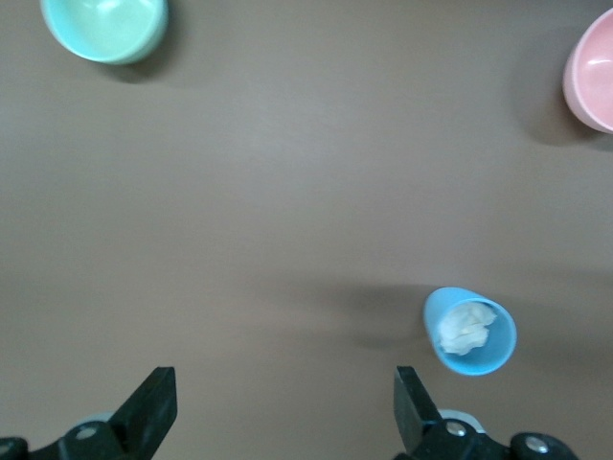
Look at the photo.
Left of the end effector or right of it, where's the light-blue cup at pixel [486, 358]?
Right
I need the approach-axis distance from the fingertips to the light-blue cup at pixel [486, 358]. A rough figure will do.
0.22 metres
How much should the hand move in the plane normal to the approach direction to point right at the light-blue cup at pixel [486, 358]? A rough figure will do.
Right by 0.20 metres, down by 0.09 metres
